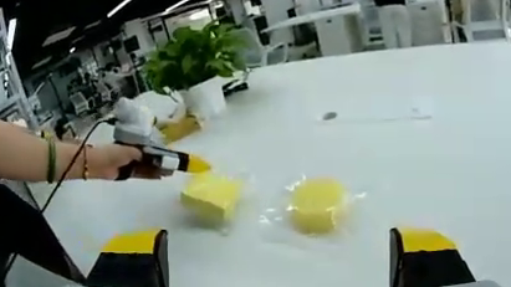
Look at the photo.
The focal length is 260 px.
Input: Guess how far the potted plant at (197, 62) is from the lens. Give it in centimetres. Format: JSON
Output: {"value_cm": 79}
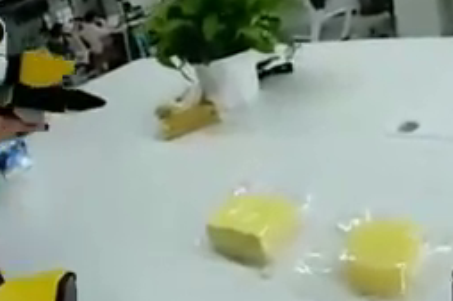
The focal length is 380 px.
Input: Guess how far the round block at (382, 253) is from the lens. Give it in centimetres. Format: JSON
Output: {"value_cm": 33}
